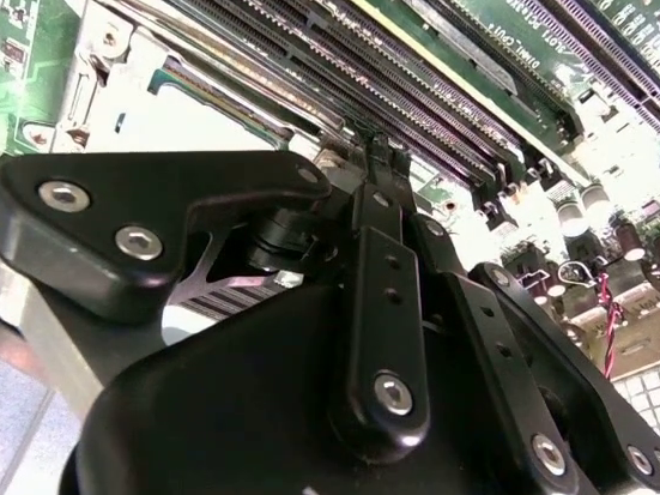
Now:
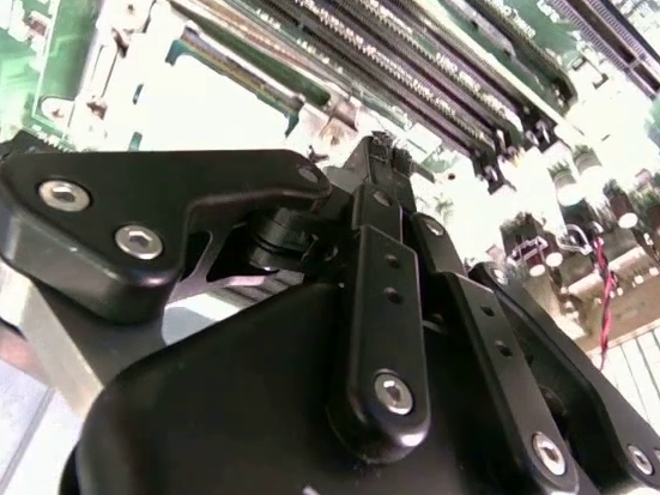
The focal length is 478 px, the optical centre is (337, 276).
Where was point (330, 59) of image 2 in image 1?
[320, 89]
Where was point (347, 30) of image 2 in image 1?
[339, 60]
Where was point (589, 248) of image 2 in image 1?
[594, 283]
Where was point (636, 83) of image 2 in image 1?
[647, 119]
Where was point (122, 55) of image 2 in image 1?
[103, 83]
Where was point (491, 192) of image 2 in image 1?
[491, 228]
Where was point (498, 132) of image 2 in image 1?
[499, 165]
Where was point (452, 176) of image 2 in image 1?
[451, 205]
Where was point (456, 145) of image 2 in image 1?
[455, 177]
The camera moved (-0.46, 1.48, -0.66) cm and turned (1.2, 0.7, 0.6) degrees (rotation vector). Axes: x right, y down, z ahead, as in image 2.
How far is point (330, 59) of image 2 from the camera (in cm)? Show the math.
Same point in image 1: (320, 89)
Lens distortion: small
Corrected for the turn = (320, 89) rotated by (-1.2, -0.7, -0.6) degrees = (312, 101)
Shift in y = 101 - 59 = 42 px
Pixels from centre = 101 - 276 = -175 px
Depth = (focal length * move down - pixels from centre * move ahead) / shift = (478 * 1.48 - (-175) * (-0.66)) / 42 = (707.44 - 115.5) / 42 = 591.94 / 42 = 14.1 cm
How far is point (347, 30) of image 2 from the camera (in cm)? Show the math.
Same point in image 1: (339, 60)
Lens distortion: small
Corrected for the turn = (339, 60) rotated by (-1.2, -0.7, -0.6) degrees = (331, 72)
Shift in y = 72 - 30 = 42 px
Pixels from centre = 72 - 276 = -204 px
Depth = (focal length * move down - pixels from centre * move ahead) / shift = (478 * 1.48 - (-204) * (-0.66)) / 42 = (707.44 - 134.64) / 42 = 572.8 / 42 = 13.6 cm
